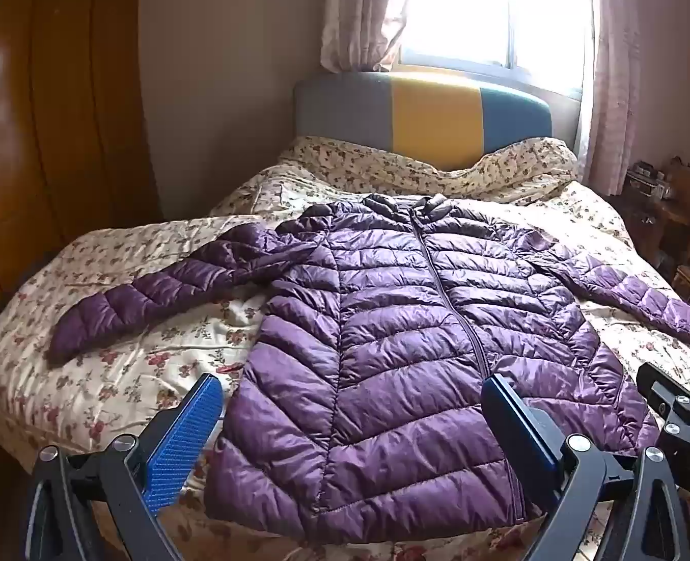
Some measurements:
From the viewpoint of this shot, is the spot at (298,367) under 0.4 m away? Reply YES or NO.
YES
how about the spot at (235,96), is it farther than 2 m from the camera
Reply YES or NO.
NO
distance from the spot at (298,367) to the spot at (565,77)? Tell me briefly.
Somewhere around 1.925 m.
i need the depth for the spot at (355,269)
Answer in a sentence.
That's 0.448 m.
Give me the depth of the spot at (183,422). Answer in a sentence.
The camera is 0.081 m from the spot at (183,422).
